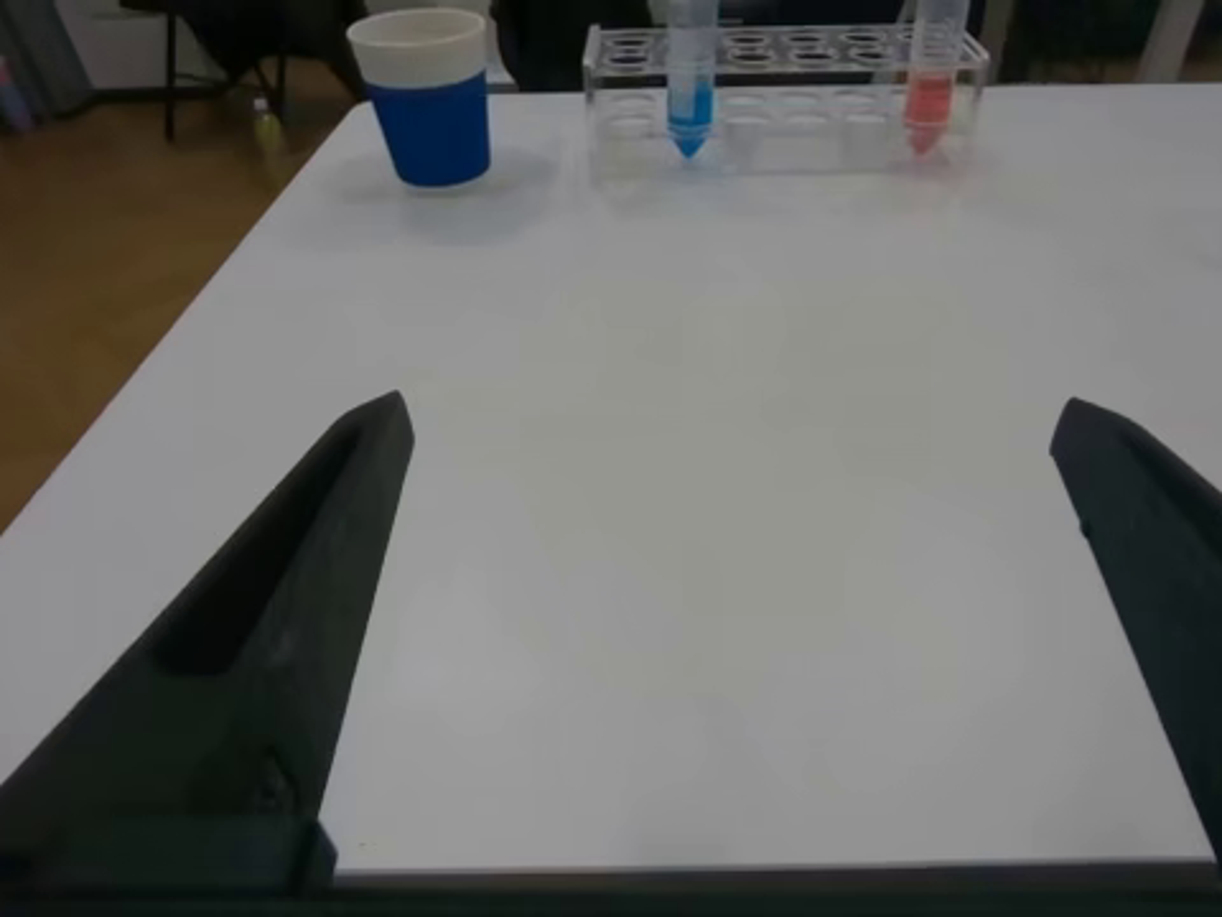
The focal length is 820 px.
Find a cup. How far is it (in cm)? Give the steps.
Pixel: (418, 47)
Edge pixels: (372, 100), (484, 96)
Apparent size = √((484 − 372)² + (100 − 96)²) = 112 px
Real size ≈ 6.3 cm
Distance from the camera = focal length × real size / apparent size = 820 × 6.3 / 112 = 46.1 cm
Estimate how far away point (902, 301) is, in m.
0.41
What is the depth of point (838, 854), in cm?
21.3
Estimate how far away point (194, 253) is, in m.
1.97
